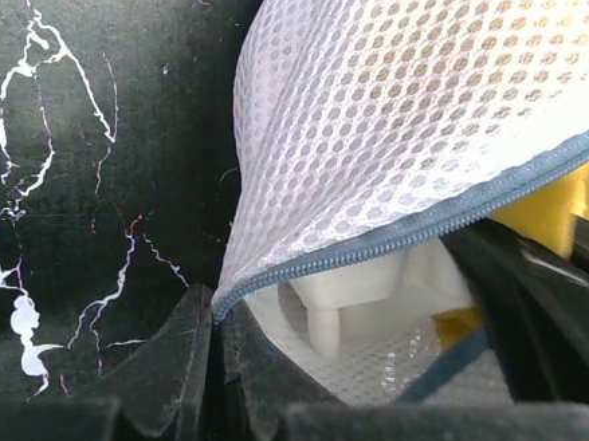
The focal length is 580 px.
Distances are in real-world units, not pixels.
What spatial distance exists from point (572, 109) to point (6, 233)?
144 millimetres

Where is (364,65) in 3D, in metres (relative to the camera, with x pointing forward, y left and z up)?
(0.130, -0.015, 0.034)

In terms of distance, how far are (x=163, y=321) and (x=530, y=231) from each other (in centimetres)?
11.9

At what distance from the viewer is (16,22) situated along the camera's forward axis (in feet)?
0.479

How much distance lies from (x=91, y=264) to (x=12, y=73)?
6.2cm

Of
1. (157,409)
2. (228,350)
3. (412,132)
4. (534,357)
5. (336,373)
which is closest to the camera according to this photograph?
(157,409)

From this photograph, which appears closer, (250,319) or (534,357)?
(250,319)

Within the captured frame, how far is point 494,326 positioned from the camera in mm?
161

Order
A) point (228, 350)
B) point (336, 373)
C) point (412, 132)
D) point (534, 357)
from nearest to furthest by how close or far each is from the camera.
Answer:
point (228, 350) < point (412, 132) < point (534, 357) < point (336, 373)

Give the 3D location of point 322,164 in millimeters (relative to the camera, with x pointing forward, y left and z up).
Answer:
(127, -6, 12)

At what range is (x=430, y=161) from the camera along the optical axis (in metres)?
0.116

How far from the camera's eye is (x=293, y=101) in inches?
5.46

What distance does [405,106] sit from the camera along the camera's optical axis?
0.124 metres

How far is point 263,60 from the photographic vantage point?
0.155 m

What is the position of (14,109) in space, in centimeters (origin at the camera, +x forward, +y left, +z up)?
(15.1, 7.7, 3.1)

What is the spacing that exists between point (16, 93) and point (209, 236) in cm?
7.9

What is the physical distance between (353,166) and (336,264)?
0.070ft

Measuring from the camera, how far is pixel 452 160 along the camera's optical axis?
11.5 centimetres

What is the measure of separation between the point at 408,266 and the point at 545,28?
7.8cm

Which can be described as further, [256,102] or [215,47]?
[215,47]

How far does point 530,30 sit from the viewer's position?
0.120m

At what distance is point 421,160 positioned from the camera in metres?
0.117

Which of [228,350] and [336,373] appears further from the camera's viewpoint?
[336,373]
